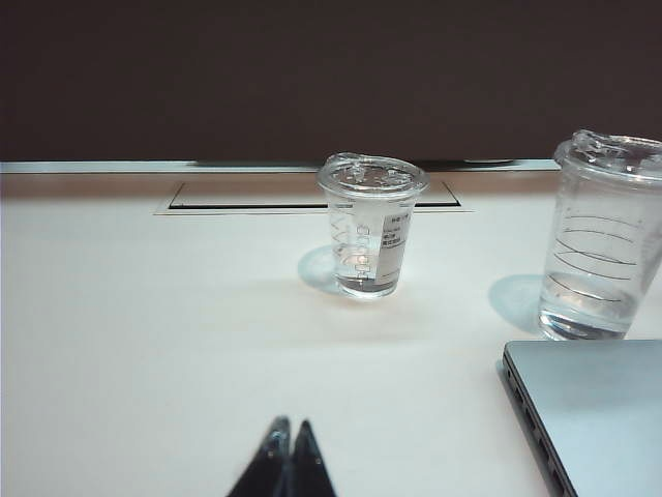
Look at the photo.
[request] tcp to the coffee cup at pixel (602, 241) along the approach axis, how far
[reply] ~21.6 centimetres
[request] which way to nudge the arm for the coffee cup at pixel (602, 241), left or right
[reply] Right
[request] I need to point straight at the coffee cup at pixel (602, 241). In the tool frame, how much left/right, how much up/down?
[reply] 18.3 centimetres right, 6.9 centimetres down
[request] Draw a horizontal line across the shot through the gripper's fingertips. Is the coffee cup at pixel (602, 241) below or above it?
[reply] Above
